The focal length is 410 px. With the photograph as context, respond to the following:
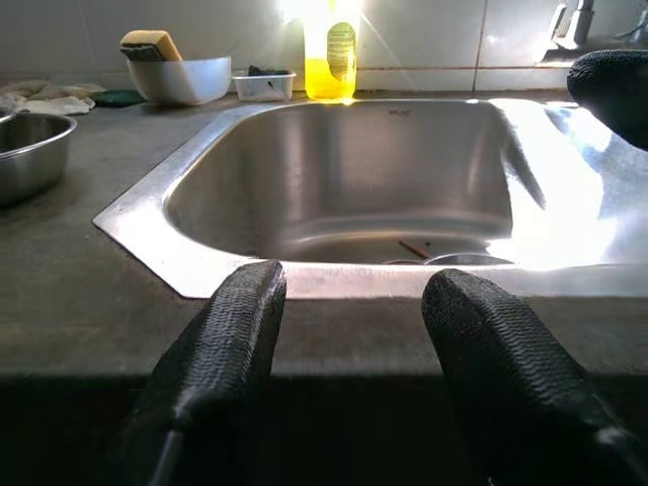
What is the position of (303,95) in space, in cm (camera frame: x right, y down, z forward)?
(-3.4, -20.8, 58.7)

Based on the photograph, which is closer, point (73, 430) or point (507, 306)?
point (507, 306)

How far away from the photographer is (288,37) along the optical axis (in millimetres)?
591

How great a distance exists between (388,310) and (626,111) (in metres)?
0.11

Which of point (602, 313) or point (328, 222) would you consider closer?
point (602, 313)

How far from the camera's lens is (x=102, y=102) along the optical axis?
54.3cm

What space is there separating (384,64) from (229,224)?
0.37 meters

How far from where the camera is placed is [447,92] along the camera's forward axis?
612mm

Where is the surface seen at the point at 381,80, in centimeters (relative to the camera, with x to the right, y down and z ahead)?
(8.1, -24.2, 61.6)

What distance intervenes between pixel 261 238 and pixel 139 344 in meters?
0.38

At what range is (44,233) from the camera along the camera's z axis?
20.3 centimetres

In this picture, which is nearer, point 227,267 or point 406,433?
point 406,433

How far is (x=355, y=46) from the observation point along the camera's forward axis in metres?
0.55

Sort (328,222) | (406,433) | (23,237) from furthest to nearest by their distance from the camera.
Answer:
(328,222), (23,237), (406,433)

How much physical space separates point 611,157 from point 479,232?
19.2cm

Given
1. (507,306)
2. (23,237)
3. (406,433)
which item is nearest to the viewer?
(507,306)

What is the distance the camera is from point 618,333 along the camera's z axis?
0.424 feet

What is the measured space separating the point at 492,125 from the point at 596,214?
0.18 m

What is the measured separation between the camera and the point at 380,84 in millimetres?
617

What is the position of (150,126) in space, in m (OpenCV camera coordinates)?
(-0.189, -0.123, 0.438)

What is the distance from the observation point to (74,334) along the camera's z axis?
133mm

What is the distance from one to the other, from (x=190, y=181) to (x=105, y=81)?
1.458 feet

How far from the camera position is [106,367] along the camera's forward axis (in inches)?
4.75
